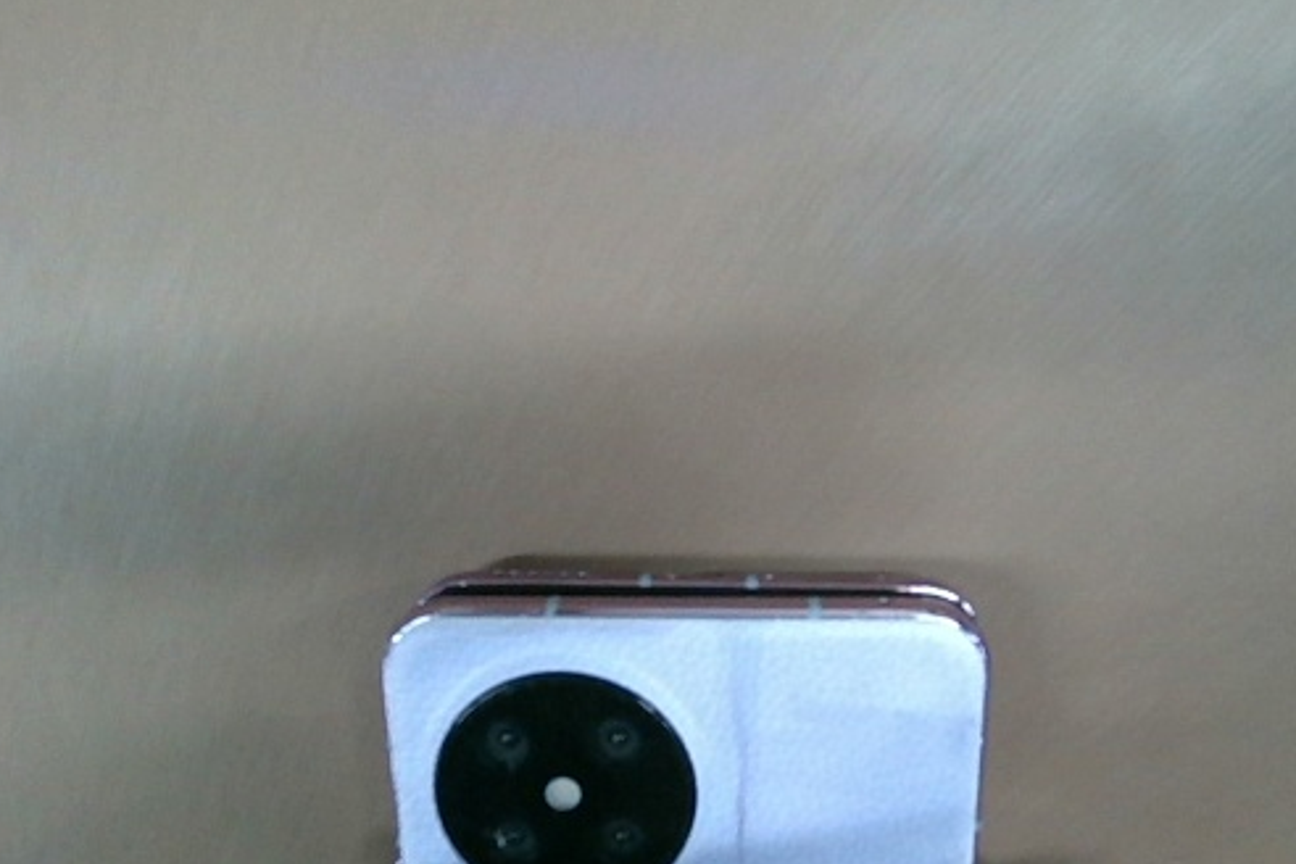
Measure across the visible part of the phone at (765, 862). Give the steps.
True size ≈ 7.1 cm
Endpoints: (404, 862), (973, 862)
Size in pixels = 973 − 404 = 569 px
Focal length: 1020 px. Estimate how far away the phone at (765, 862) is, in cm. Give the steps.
Depth = focal length × true size ÷ size in pixels = 1020 × 7.1 ÷ 569 = 12.7 cm
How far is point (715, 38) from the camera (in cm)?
12.3
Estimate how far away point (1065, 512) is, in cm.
13.8
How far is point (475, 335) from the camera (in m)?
0.13
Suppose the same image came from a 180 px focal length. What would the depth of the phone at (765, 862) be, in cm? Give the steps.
Depth = focal length × true size ÷ size in pixels = 180 × 7.1 ÷ 569 = 2.2 cm
